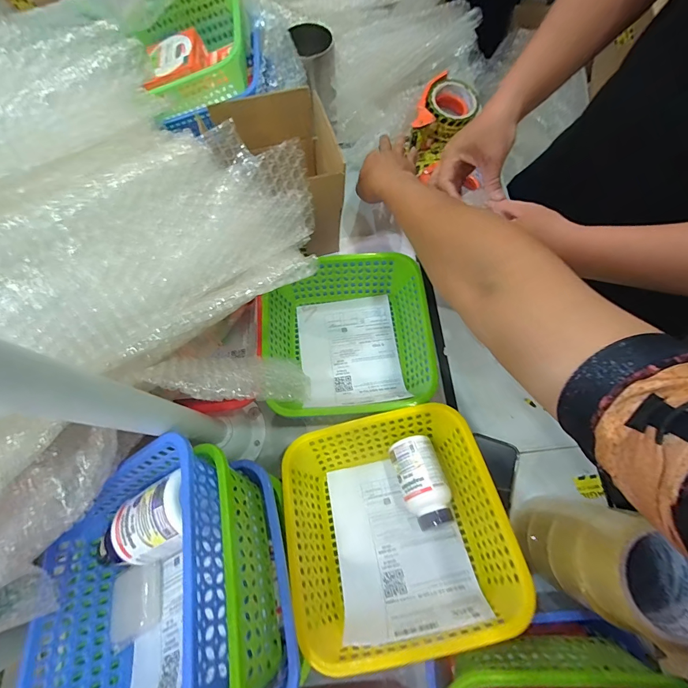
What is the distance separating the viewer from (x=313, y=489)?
0.452 meters

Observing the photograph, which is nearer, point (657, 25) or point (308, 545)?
point (308, 545)

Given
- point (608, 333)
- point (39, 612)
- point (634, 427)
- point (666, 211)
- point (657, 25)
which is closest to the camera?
point (634, 427)

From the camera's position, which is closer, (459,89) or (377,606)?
(377,606)

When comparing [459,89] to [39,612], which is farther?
[459,89]

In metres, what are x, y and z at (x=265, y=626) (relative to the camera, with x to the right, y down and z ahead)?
(-0.068, 0.243, 0.302)

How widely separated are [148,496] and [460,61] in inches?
35.81

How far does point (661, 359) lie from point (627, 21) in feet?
1.493

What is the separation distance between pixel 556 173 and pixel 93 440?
816 mm

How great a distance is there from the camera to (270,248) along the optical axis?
33.6cm

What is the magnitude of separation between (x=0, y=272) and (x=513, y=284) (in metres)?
0.367

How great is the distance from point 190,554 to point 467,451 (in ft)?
0.969

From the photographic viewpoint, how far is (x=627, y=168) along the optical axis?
56.9cm

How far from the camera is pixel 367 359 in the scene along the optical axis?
1.772ft

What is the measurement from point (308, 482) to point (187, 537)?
0.196 meters

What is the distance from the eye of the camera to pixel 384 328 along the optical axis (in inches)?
21.84

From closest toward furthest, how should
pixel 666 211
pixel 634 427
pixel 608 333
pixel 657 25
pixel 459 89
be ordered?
pixel 634 427 → pixel 608 333 → pixel 657 25 → pixel 666 211 → pixel 459 89

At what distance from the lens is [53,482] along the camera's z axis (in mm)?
308

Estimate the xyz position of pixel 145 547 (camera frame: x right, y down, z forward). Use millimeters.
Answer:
(-182, 187, 323)

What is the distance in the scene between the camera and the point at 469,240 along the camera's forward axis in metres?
0.321

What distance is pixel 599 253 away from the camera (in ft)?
1.318

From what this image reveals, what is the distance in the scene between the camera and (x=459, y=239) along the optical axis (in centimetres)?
33.1

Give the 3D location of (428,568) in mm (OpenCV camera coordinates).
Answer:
(96, 256, 399)
